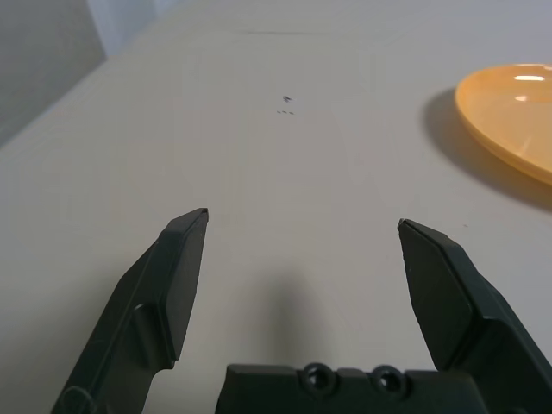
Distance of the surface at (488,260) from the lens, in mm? roughly 187 mm
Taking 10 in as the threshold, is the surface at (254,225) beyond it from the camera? no
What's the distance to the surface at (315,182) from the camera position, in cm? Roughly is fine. roughly 23 cm
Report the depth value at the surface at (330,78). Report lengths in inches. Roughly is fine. roughly 13 in
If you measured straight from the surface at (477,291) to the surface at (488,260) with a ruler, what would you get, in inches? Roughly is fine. roughly 5 in
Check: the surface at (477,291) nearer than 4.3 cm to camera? no
